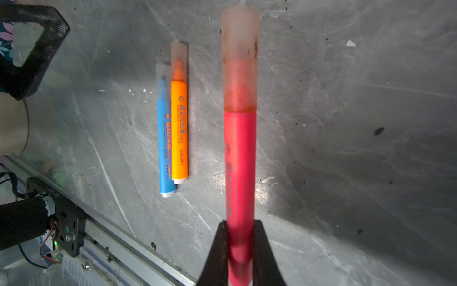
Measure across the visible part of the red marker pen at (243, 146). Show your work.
Physical size: about 1.3 cm
Edge pixels: (225, 146), (255, 146)
Size in pixels = 255 - 225 = 30 px
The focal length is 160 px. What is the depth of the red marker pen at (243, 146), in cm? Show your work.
Distance from the camera = focal length * physical size / size in pixels = 160 * 1.3 / 30 = 6.9 cm
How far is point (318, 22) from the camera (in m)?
0.12
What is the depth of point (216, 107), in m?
0.16
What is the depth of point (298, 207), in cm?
13.1
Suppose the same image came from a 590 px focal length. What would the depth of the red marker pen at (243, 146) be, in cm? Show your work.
Distance from the camera = focal length * physical size / size in pixels = 590 * 1.3 / 30 = 25.6 cm
